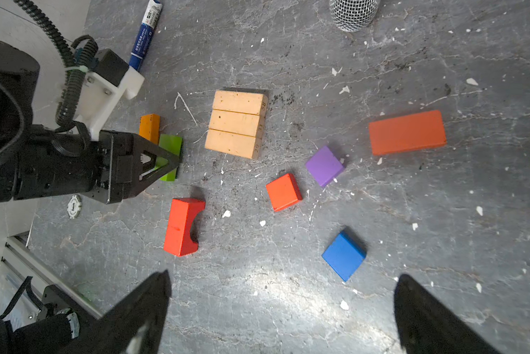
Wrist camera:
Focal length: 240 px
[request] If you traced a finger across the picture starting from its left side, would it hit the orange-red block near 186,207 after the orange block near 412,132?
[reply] No
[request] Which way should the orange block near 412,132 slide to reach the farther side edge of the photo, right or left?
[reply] Left
